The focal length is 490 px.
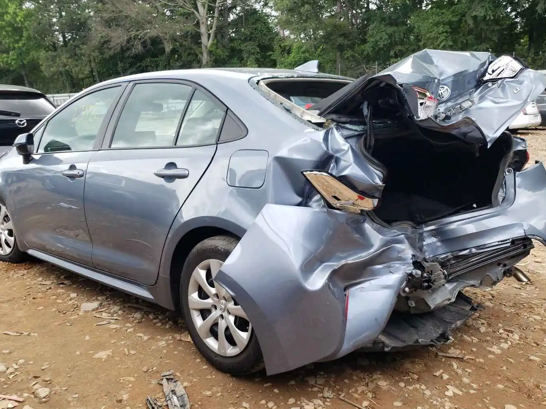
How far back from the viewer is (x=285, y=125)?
2.47m

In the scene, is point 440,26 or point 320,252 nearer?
point 320,252

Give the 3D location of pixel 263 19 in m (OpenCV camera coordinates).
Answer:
(-0.64, -13.19, 35.17)

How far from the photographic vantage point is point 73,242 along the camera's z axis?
358 cm

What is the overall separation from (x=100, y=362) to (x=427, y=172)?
2446mm

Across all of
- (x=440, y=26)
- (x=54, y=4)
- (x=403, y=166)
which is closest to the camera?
(x=403, y=166)

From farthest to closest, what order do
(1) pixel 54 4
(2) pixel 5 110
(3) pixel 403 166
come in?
(1) pixel 54 4
(2) pixel 5 110
(3) pixel 403 166

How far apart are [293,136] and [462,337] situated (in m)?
1.73

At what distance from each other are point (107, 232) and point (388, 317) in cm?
192

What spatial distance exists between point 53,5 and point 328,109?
45.5 meters

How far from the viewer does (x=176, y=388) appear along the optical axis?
100 inches

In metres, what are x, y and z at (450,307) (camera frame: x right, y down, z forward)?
(1.09, 0.64, 2.99)

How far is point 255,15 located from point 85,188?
34381 millimetres

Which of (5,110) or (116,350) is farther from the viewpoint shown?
(5,110)

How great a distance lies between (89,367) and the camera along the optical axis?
111 inches

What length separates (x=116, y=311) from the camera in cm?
356

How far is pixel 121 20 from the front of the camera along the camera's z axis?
34.0 m

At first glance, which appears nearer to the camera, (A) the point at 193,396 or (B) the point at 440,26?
(A) the point at 193,396

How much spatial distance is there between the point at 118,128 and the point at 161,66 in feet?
114

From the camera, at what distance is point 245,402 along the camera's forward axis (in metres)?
2.43

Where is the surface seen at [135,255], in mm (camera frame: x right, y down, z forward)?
(-859, 317, 3054)

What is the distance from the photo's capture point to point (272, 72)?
3.22 m

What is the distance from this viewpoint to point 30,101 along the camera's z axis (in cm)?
712
